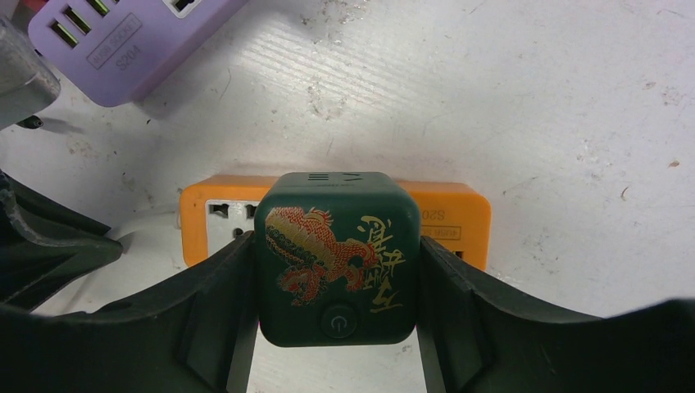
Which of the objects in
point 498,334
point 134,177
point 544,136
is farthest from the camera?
point 134,177

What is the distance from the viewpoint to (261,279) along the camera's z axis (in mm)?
116

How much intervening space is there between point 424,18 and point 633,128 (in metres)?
0.128

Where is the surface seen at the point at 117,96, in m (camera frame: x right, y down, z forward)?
(-0.114, -0.050, 0.176)

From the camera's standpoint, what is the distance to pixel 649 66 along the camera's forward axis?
0.601 feet

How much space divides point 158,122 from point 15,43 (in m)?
0.128

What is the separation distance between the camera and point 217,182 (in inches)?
7.38

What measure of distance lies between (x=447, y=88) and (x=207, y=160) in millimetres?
143

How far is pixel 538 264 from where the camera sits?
209mm

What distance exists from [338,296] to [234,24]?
160 millimetres

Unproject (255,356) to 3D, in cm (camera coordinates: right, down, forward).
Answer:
(-6.0, 10.7, 23.6)

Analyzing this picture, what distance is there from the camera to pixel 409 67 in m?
0.192

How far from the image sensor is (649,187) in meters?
0.195

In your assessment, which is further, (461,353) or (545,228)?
(545,228)

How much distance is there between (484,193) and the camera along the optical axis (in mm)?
203

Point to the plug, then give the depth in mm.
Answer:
(335, 282), 116 mm

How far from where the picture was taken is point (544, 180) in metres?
0.199

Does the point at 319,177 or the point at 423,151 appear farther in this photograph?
the point at 423,151

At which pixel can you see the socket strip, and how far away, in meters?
[456,214], 0.178 meters
